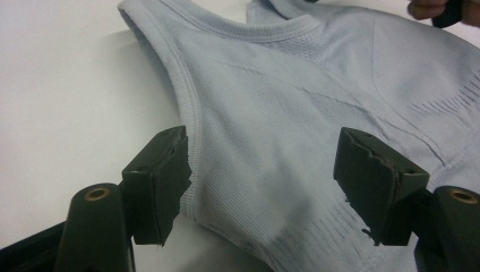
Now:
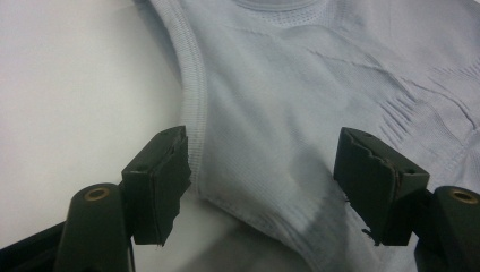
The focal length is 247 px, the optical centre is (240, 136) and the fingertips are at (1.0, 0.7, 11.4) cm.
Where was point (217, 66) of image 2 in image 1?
[211, 103]
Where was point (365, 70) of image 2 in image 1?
[347, 107]
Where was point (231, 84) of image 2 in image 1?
[224, 116]
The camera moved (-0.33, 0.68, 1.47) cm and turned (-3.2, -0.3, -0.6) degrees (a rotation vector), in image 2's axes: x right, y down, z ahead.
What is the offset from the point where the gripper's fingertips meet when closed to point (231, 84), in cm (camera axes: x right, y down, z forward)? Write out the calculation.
Match in image 1: (224, 116)
Lens distortion: small
Without the rotation = (224, 116) rotated by (3.2, 0.3, 0.6) degrees = (225, 102)
Disparity in y = 102 - 84 = 18 px
Pixels from centre = 102 - 136 = -34 px
Depth = (focal length * move down - pixels from centre * move ahead) / disparity = (247 * 0.68 - (-34) * 1.47) / 18 = (167.96 - (-49.98)) / 18 = 217.94 / 18 = 12.1 cm
Right of the camera = (x - centre x) * depth / focal length = (231 - 240) * 12.1 / 247 = -0.4 cm
Down from the camera = (y - centre y) * depth / focal length = (84 - 136) * 12.1 / 247 = -2.5 cm
From the fingertips = (right, down, depth) - fingertips = (-0.4, -2.5, 12.1) - (1.0, 0.7, 11.4) = (-1.4, -3.2, 0.7) cm
Between the fingers? no
